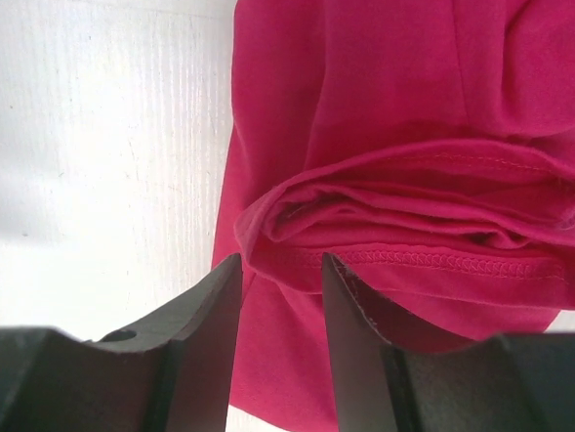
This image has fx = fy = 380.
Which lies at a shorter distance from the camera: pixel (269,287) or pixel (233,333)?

pixel (233,333)

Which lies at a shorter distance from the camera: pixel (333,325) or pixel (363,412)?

pixel (363,412)

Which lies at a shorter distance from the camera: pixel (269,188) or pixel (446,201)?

pixel (446,201)

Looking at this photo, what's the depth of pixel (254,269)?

16.6 centimeters

